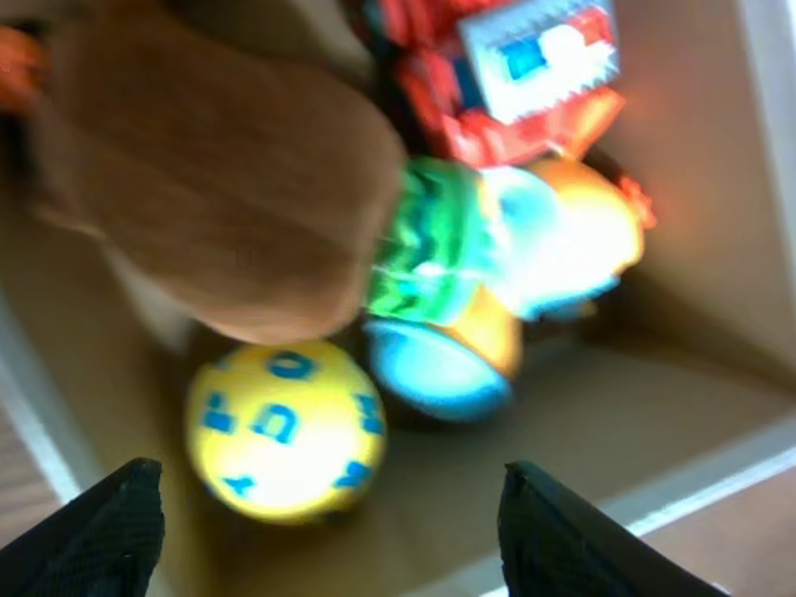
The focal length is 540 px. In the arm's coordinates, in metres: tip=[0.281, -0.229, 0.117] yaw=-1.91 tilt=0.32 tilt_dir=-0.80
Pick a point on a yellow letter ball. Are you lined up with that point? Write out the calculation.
Yellow letter ball: pixel (282, 416)
Where the gripper would land: (286, 370)
Gap right in the picture ≈ -0.001 m
Gap up in the picture ≈ -0.012 m
Picture right, in the arm's axes = (cos(yaw), sin(yaw)) = (cos(-1.91), sin(-1.91)) = (-0.333, -0.943)
Picture up, in the arm's axes = (-sin(yaw), cos(yaw)) = (0.943, -0.333)
Move = gap right × picture right + gap up × picture up = -0.001 × (-0.333, -0.943) + (-0.012) × (0.943, -0.333) = (-0.011, 0.005) m
Target = tip + move = (0.281, -0.229) + (-0.011, 0.005) = (0.270, -0.224) m
Distance to move = √((-0.011)² + 0.005²) = 0.012 m
Lined up (within 0.02 m)? 0.012 < 0.02, so yes
